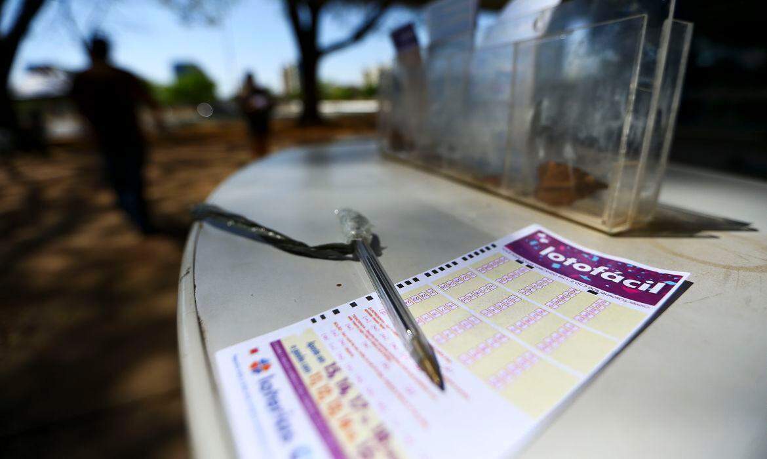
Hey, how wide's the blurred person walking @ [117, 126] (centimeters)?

~50.5 cm

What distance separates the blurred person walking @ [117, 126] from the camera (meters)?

~3.094 m

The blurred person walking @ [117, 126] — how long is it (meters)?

~1.504 m

